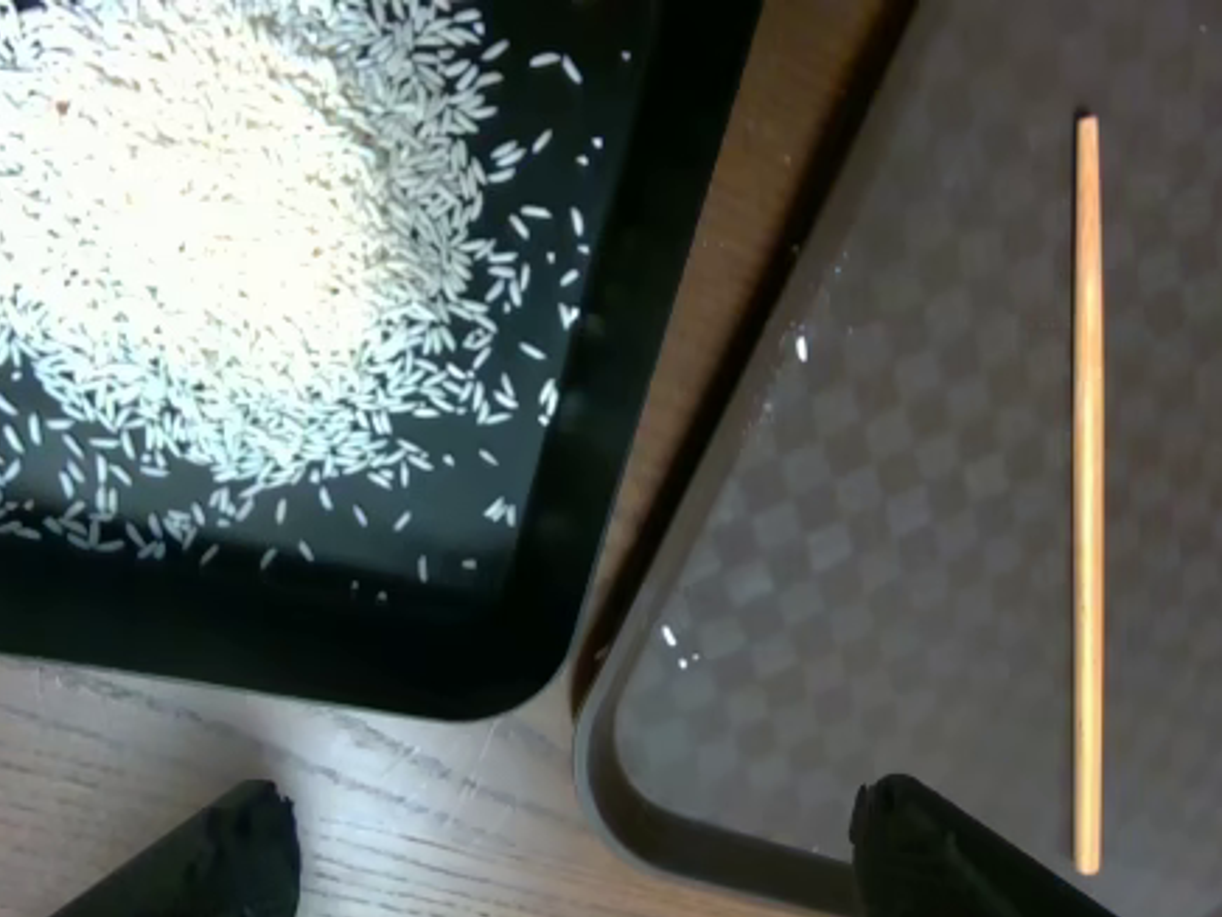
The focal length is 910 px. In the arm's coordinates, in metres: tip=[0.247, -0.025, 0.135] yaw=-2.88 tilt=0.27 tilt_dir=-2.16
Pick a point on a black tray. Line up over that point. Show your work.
Black tray: at (452, 649)
Where the gripper would land: (446, 486)
Offset right in the picture ~ 0.000 m
Offset up in the picture ~ -0.041 m
Picture right, in the arm's axes = (cos(yaw), sin(yaw)) = (cos(-2.88), sin(-2.88)) = (-0.966, -0.259)
Picture up, in the arm's axes = (-sin(yaw), cos(yaw)) = (0.259, -0.966)
Move = offset right * picture right + offset up * picture up = 0.000 * (-0.966, -0.259) + (-0.041) * (0.259, -0.966) = (-0.011, 0.040) m
Target = tip + move = (0.247, -0.025) + (-0.011, 0.040) = (0.236, 0.015) m
Distance to move = sqrt((-0.011)**2 + 0.040**2) = 0.041 m
Already lined up (within 0.02 m)? 0.041 >= 0.02, so no
